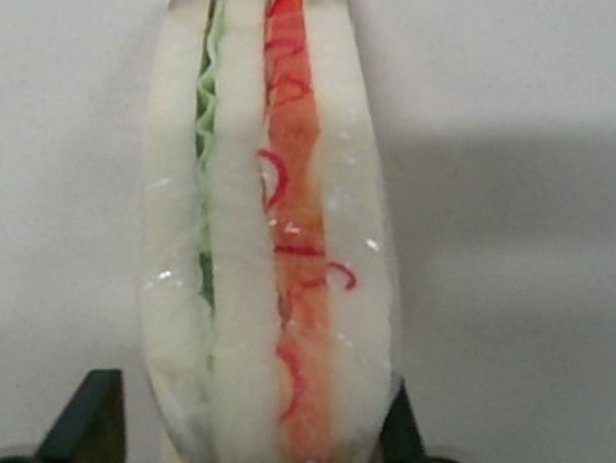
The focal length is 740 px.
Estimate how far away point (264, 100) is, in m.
0.148
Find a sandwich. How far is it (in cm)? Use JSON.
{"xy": [270, 293], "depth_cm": 13.3}
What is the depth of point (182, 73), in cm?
15.9
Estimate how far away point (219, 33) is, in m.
0.167
